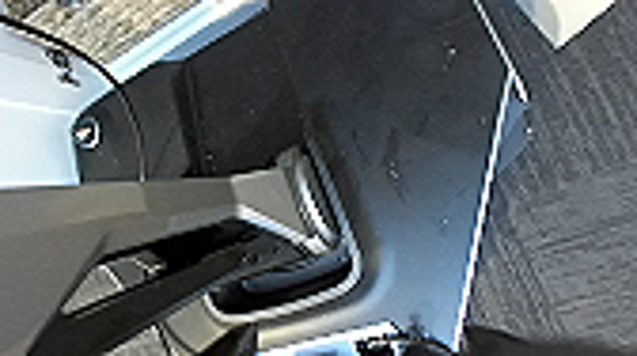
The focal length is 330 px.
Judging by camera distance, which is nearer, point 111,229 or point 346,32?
point 111,229

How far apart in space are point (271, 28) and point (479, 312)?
62.9 cm

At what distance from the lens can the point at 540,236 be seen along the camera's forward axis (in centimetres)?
59.5

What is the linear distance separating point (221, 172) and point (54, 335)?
1.226 feet

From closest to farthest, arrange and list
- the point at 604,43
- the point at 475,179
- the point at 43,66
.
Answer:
1. the point at 475,179
2. the point at 604,43
3. the point at 43,66

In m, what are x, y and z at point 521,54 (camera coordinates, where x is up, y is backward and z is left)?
(0.226, -0.592, -0.379)

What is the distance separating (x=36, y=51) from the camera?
0.668 metres

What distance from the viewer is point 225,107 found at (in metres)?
0.517

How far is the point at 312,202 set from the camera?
0.340m

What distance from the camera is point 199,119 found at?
1.744 ft

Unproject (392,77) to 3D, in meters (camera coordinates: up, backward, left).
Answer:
(0.124, -0.398, -0.099)

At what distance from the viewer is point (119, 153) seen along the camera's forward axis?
1.775ft

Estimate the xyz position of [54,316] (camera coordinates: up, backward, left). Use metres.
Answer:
(-0.052, -0.126, 0.098)

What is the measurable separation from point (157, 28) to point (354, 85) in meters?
0.545

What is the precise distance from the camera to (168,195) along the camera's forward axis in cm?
19.9

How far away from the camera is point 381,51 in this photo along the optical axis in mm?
405

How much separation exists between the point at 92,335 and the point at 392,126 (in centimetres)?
34.2

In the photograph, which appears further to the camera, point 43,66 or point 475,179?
point 43,66

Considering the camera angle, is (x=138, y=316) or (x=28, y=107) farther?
(x=28, y=107)

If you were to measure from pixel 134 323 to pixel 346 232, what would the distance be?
0.826ft

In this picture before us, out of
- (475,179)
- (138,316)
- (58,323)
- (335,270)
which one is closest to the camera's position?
(58,323)

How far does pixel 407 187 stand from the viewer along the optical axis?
38.2cm

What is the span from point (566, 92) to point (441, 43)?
35.3cm
